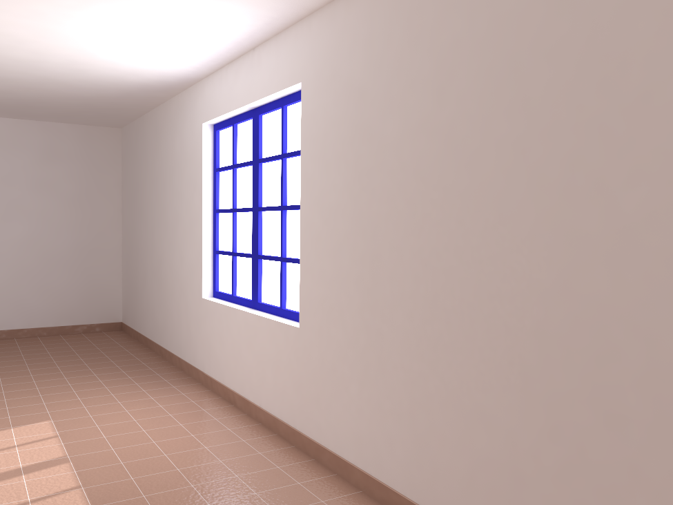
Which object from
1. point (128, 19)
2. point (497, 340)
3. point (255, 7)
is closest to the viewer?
point (497, 340)

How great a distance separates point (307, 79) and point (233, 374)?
2.21 meters

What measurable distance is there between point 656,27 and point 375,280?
1.60 m

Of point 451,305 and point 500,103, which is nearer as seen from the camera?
point 500,103

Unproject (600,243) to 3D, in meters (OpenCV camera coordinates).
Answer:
(0.82, -0.03, 1.89)

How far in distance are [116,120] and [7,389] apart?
3.36 meters

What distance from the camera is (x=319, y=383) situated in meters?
3.41

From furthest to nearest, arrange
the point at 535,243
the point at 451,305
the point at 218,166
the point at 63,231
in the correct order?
the point at 63,231
the point at 218,166
the point at 451,305
the point at 535,243

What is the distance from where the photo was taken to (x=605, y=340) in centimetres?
188

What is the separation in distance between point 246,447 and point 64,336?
4448mm

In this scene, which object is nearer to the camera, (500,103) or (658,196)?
(658,196)

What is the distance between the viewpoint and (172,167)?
18.8 feet

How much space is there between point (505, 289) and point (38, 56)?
3811 mm

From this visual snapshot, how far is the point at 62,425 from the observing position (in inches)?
157

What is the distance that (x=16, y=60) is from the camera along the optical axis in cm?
447

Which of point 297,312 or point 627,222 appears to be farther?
point 297,312

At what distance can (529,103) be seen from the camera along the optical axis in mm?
2123

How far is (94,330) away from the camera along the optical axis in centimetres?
748

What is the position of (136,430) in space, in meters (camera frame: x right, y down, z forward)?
(-1.27, 1.13, 3.89)

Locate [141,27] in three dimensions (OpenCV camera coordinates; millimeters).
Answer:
(-1181, -1361, 3711)

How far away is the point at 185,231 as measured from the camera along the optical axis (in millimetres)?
5432

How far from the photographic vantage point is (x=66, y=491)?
2.99 m

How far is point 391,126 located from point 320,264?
93 cm
